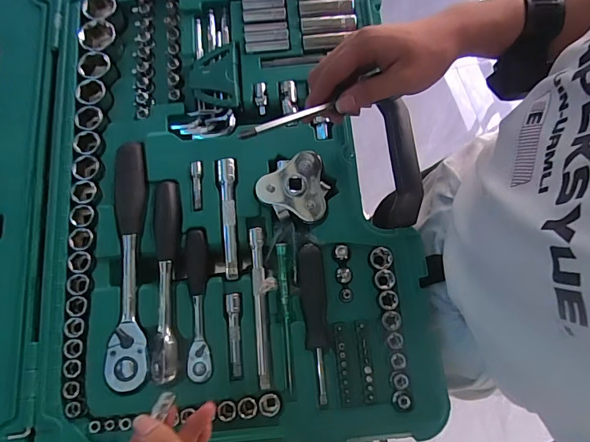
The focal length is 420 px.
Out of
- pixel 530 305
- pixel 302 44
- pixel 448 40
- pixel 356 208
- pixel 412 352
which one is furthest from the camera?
pixel 302 44

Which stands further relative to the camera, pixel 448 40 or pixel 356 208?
pixel 356 208

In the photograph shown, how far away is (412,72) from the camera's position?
0.338 metres

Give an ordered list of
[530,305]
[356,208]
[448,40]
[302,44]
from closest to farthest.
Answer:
[530,305], [448,40], [356,208], [302,44]

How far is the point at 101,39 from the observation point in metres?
0.505

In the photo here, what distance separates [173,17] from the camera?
19.52 inches

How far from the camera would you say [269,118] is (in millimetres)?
461

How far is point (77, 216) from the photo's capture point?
435 mm

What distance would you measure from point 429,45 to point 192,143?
0.832 ft

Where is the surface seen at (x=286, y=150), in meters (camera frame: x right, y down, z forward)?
(-0.008, -0.075, 0.441)

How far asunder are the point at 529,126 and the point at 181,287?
0.333 m

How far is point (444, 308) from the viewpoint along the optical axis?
0.422m

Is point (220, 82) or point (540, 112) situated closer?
point (540, 112)

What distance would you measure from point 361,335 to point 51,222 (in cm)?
33.2

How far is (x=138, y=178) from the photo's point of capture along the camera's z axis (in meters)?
0.446

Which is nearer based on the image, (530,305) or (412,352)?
(530,305)

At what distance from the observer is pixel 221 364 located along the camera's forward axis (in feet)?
1.289

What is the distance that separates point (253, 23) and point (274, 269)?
28.8 centimetres

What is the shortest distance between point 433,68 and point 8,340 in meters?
0.456

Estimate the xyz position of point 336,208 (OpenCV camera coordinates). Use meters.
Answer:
(0.043, -0.013, 0.429)

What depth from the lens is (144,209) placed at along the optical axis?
1.438 ft

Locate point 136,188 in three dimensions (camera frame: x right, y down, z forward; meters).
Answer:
(-0.167, -0.035, 0.445)

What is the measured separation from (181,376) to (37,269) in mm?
179
